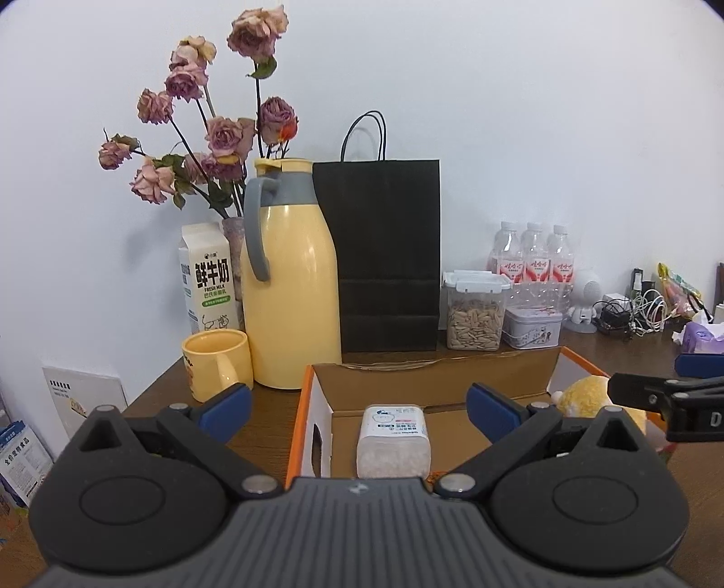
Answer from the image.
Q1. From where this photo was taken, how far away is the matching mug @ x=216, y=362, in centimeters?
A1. 38.6 cm

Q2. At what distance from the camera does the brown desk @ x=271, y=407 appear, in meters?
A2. 0.412 m

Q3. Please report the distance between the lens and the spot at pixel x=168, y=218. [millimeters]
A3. 657 mm

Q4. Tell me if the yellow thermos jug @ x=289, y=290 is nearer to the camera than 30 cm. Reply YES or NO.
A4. NO

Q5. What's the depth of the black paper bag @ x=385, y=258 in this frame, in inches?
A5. 22.1 in

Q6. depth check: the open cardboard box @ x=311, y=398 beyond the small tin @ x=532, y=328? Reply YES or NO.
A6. NO

